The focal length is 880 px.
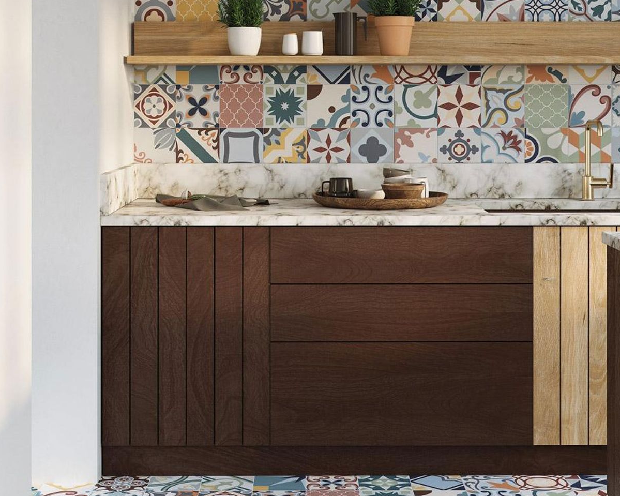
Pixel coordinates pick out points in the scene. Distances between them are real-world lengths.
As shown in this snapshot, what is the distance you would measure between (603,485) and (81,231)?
1.90 meters

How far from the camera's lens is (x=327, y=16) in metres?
3.52

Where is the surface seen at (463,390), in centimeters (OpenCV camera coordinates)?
(51, 47, 292)

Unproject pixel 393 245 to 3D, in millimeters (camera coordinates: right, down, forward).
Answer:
(275, -7, 2886)

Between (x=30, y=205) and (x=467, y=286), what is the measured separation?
1.49m

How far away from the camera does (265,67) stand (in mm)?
3525

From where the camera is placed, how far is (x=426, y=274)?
2.89 meters

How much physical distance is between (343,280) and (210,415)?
631 millimetres

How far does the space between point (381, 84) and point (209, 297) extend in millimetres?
1197

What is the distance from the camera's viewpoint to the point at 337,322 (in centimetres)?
290

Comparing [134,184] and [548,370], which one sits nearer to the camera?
[548,370]

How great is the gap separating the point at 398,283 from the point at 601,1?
1.52 m

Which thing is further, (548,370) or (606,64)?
(606,64)

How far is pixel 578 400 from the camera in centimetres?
294

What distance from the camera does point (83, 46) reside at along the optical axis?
283cm

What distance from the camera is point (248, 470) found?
2.98 metres

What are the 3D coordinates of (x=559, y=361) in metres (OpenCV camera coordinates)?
(0.83, 0.38, 2.93)

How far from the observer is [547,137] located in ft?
11.6

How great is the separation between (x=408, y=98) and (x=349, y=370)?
120cm

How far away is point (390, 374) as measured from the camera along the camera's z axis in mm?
2914

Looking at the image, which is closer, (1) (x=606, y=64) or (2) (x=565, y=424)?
(2) (x=565, y=424)
